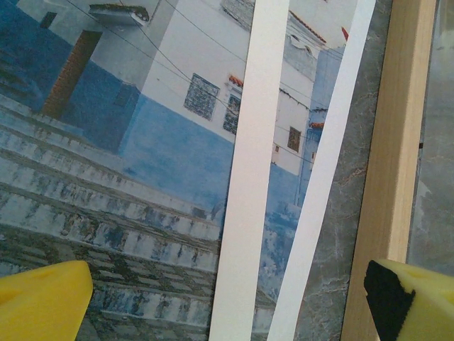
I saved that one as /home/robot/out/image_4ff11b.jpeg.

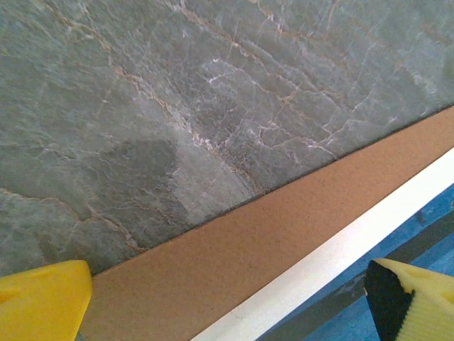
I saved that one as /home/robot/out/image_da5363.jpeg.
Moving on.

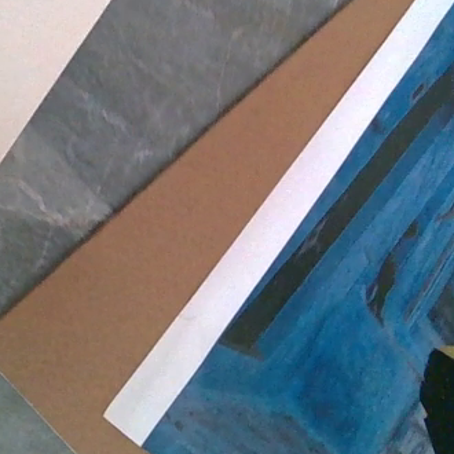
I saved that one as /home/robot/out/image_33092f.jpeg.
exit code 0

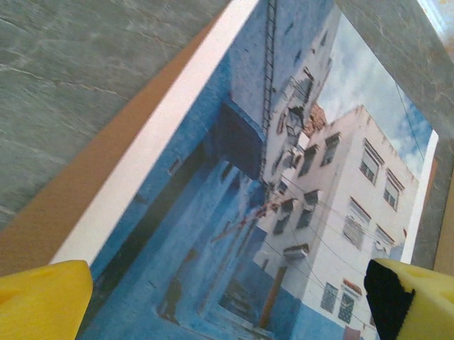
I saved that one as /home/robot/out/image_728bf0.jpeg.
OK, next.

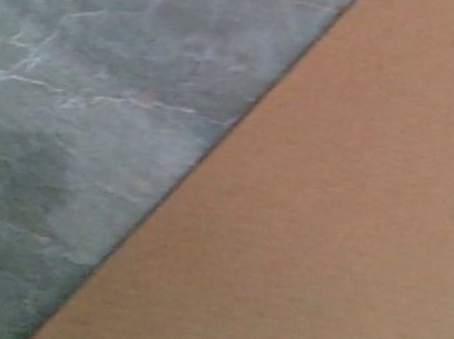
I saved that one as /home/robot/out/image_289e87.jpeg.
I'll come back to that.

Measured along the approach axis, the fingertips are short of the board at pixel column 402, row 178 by 2.9 inches.
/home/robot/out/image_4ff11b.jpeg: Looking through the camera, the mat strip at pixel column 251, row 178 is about 6.3 inches away.
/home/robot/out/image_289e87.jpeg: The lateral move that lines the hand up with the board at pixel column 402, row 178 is 2.2 inches to the right.
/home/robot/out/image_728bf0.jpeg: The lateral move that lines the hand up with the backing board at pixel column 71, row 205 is 3.1 inches to the left.
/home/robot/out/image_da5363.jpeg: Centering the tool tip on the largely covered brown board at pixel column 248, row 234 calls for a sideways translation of 0.3 inches to the right.
